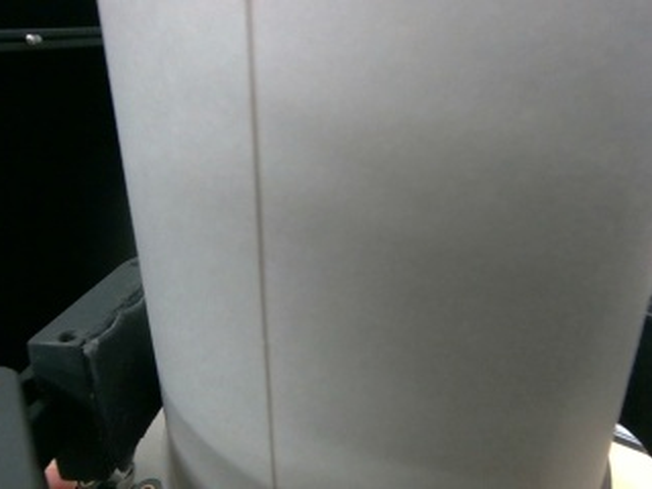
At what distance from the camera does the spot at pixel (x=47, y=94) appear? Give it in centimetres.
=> 93.5
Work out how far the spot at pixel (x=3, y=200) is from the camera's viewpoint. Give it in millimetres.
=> 907
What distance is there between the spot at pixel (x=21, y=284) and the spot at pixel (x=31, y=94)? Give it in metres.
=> 0.402
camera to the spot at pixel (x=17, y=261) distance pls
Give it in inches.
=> 37.6
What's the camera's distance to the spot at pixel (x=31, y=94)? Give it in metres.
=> 0.910
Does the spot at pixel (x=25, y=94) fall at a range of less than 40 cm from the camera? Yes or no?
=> no
